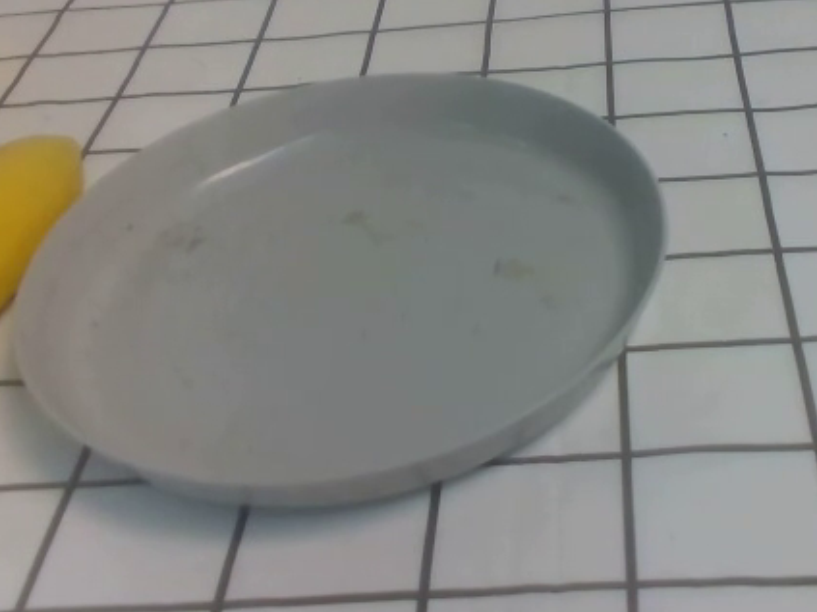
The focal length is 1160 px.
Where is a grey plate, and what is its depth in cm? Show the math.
Position in the image: (354, 286)
Opposite edges: (15, 343), (664, 241)
Size in the image = √((664 - 15)² + (343 - 241)²) = 657 px
True size ≈ 17.6 cm
Distance from the camera = focal length × true size / size in the image = 1160 × 17.6 / 657 = 31.1 cm
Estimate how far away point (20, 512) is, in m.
0.287
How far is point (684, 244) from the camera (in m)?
0.343
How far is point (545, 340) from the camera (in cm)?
31.1
